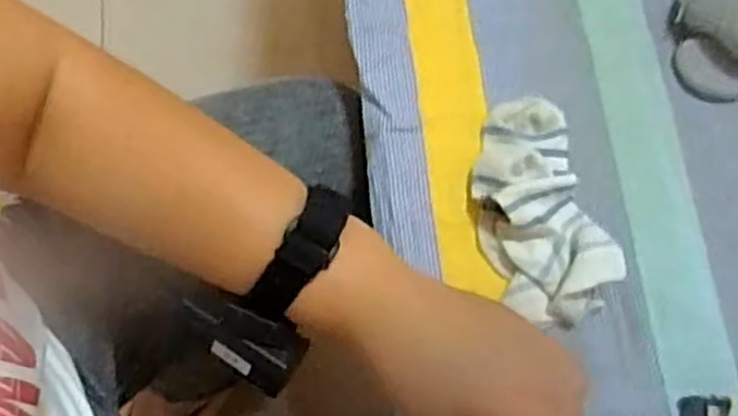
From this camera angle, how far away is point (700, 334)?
0.450m

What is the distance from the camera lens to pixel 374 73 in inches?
19.38

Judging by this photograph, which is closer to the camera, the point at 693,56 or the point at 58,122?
the point at 58,122

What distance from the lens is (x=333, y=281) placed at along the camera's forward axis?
14.16 inches

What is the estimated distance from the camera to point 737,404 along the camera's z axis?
0.420m

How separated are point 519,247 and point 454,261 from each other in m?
0.037

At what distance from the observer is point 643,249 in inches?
18.78

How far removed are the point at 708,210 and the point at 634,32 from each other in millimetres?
127

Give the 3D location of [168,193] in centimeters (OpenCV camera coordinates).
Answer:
(-9.6, -0.7, 34.3)

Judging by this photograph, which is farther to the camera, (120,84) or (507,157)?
(507,157)

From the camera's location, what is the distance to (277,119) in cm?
51.1

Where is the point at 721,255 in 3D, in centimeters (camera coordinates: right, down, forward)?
(20.5, 3.0, 49.0)

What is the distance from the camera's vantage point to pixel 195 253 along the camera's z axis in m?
0.355

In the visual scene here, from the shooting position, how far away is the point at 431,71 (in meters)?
0.495

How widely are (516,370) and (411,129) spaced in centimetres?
17.5

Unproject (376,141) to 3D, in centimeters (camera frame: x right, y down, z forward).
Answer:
(0.1, -4.1, 48.0)

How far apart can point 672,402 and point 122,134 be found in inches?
13.04

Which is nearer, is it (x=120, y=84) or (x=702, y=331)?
(x=120, y=84)

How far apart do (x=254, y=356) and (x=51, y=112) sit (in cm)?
15.6

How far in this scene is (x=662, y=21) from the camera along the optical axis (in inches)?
20.90

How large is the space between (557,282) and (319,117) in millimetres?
188

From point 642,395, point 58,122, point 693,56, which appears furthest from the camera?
point 693,56

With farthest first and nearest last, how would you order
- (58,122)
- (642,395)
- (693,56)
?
(693,56), (642,395), (58,122)
